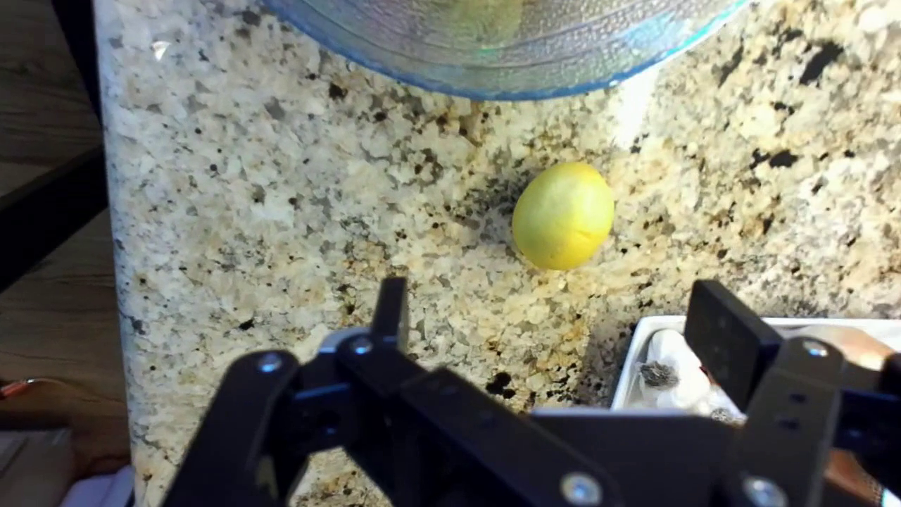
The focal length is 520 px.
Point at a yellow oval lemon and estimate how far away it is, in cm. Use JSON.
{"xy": [563, 215], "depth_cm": 30.1}
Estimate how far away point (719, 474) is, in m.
0.074
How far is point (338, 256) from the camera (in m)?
0.344
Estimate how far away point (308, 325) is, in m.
0.362
